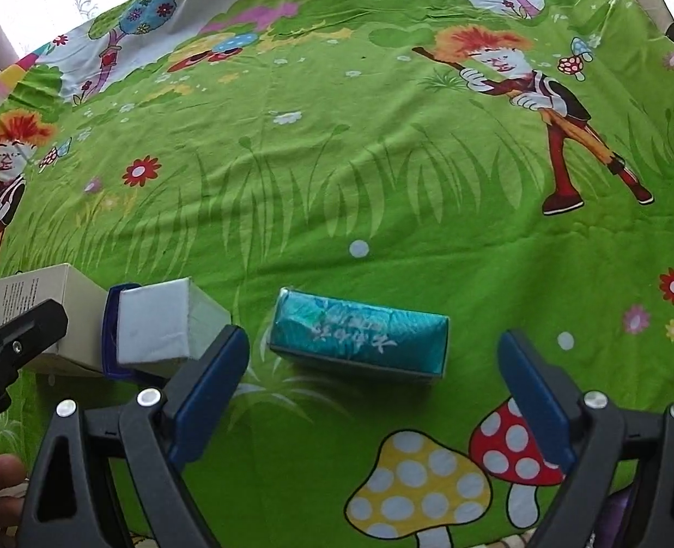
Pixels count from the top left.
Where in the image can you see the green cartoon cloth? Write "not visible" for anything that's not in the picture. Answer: (369, 168)
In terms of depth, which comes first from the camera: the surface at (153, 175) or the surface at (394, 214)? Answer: The surface at (394, 214) sits closer.
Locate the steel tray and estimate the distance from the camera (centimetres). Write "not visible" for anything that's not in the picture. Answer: not visible
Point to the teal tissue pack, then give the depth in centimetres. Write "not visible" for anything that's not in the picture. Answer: (361, 332), 12.5 centimetres
